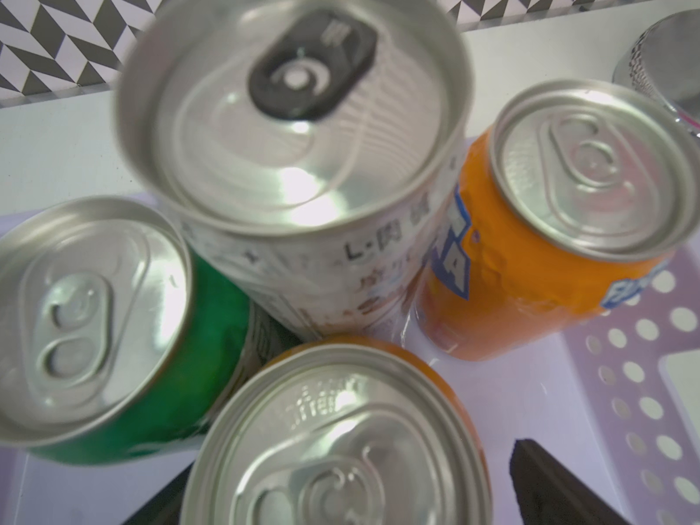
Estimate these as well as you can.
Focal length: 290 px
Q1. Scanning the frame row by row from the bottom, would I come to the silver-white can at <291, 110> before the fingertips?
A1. No.

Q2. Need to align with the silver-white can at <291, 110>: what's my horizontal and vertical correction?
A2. 0.011 metres left, then 0.090 metres up.

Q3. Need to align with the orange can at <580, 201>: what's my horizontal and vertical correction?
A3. 0.056 metres right, then 0.071 metres up.

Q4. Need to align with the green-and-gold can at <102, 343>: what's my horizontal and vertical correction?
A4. 0.057 metres left, then 0.048 metres up.

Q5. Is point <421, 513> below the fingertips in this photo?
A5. Yes.

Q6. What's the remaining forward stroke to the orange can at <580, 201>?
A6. 0.014 metres.

